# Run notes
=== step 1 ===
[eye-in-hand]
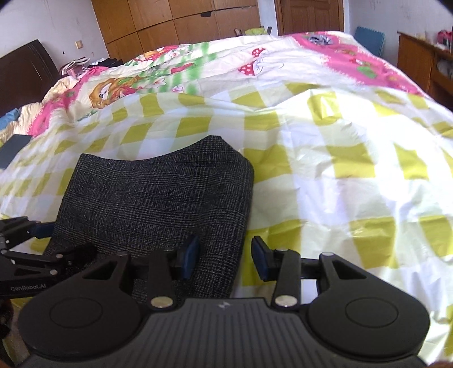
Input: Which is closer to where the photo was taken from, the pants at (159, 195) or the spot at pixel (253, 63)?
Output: The pants at (159, 195).
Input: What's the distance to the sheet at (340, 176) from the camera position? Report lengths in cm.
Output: 21.1 centimeters.
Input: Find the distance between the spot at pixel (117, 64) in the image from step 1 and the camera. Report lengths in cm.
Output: 136.5 centimeters.
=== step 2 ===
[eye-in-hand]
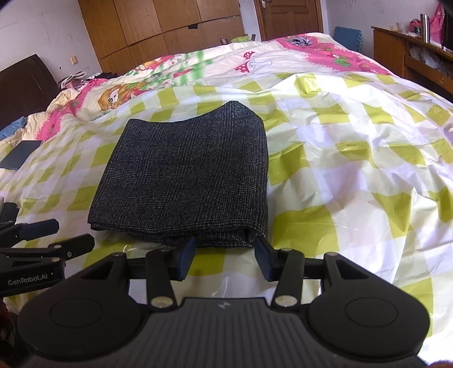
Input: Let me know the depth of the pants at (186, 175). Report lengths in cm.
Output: 25.2 centimeters.
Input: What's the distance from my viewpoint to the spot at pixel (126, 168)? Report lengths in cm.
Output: 26.5 centimeters.
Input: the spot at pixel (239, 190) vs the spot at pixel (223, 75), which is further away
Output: The spot at pixel (223, 75).
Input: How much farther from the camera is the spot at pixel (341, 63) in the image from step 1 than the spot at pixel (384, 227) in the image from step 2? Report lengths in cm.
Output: 34.2 centimeters.
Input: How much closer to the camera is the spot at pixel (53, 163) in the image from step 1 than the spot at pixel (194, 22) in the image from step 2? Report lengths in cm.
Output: 129.9 centimeters.
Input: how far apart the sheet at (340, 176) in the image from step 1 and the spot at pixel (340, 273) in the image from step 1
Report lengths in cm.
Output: 16.7 centimeters.
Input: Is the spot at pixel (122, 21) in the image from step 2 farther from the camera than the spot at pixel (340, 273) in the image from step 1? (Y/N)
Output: Y.
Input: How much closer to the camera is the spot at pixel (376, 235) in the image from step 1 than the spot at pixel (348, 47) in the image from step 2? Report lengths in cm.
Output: 151.9 centimeters.
